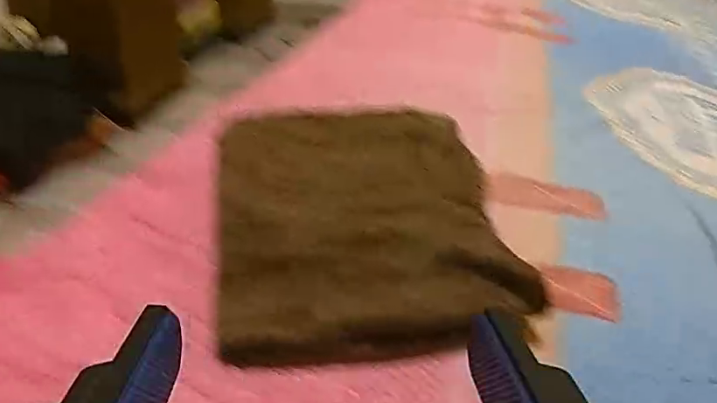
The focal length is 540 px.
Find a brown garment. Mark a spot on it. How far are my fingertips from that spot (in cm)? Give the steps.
Where the fingertips would meet: pixel (320, 314), depth ≈ 13.1 cm
Brown garment: pixel (361, 239), depth ≈ 34.3 cm
Forward = object depth - fingertip depth = 34.3 - 13.1 = 21.2 cm
Right of the fingertips ≈ 2.6 cm
Down from the fingertips ≈ 0.7 cm
Total distance = √(forward² + right² + down²) = √(21.2² + 2.6² + 0.7²) = 21.4 cm
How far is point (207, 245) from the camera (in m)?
0.379
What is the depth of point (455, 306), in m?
0.303
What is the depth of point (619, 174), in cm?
46.3
